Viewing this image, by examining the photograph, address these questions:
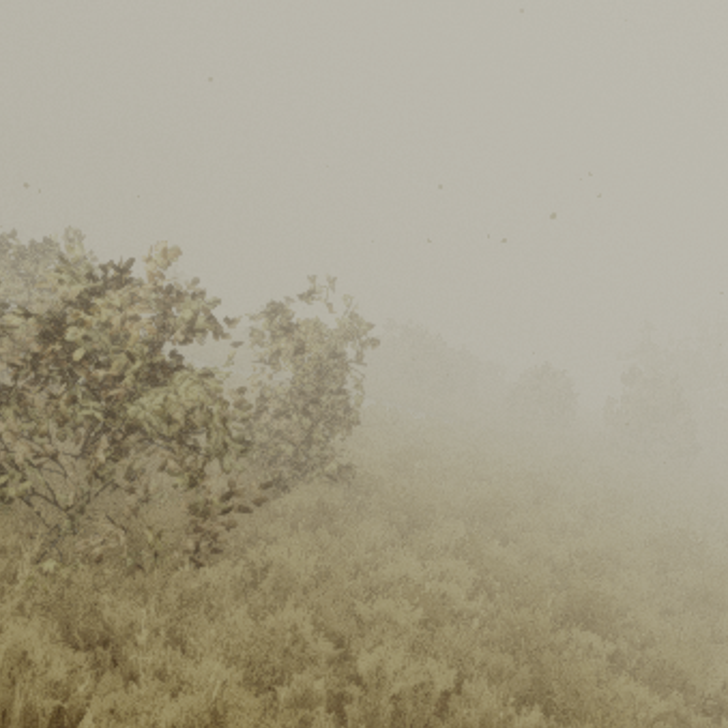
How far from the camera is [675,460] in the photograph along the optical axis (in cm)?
2416

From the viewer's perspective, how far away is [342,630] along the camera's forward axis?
618 cm

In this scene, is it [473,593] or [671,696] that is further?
[473,593]

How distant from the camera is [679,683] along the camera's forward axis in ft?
20.8

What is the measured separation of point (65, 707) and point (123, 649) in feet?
2.68

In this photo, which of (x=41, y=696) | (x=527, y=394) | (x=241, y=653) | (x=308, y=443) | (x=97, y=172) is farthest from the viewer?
(x=97, y=172)

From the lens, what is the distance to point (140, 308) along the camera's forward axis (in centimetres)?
637

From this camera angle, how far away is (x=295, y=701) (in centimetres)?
504

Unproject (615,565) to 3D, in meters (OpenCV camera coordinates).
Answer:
(3.95, 3.17, 10.26)

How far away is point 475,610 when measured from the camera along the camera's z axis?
23.3 ft

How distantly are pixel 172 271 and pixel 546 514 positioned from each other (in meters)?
25.8

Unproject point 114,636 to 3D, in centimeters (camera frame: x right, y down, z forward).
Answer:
(-180, 204, 538)

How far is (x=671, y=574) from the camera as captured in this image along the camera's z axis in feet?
32.4

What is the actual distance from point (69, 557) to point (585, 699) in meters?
4.47

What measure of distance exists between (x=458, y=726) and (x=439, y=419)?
15.1m

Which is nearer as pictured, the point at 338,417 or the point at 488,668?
the point at 488,668

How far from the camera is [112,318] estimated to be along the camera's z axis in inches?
248

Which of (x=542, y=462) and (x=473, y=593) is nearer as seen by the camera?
(x=473, y=593)

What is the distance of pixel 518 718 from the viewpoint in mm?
5391

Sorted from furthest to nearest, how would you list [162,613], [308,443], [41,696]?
[308,443] → [162,613] → [41,696]

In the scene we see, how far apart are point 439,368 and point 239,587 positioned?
24.4m
